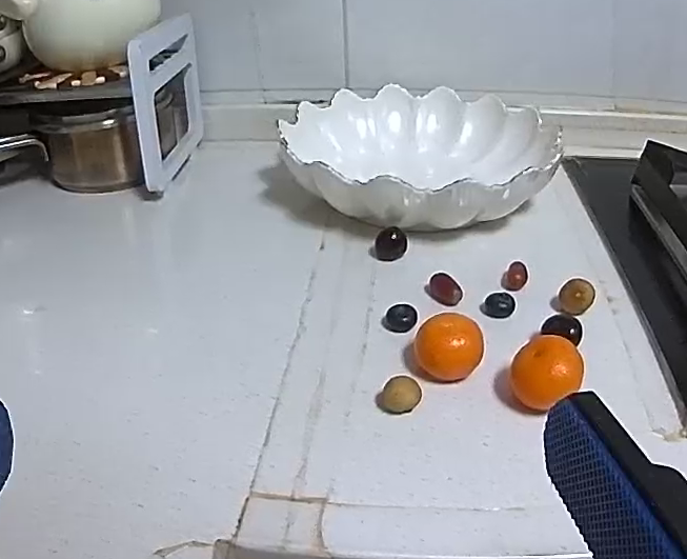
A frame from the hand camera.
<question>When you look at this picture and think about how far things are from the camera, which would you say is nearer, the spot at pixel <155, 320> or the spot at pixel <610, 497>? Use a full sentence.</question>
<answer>Of the two, the spot at pixel <155, 320> and the spot at pixel <610, 497>, the one nearest the camera is the spot at pixel <610, 497>.</answer>
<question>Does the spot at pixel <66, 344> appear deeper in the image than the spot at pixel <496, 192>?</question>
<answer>no</answer>
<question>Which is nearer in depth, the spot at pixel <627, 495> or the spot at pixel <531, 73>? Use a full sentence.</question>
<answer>Of the spot at pixel <627, 495> and the spot at pixel <531, 73>, the shallower in depth is the spot at pixel <627, 495>.</answer>
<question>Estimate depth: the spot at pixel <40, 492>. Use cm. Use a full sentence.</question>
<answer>From the lens, the spot at pixel <40, 492> is about 32.6cm away.</answer>
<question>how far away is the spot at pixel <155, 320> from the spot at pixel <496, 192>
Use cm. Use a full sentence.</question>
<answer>The spot at pixel <496, 192> and the spot at pixel <155, 320> sit about 29.2cm from each other.</answer>
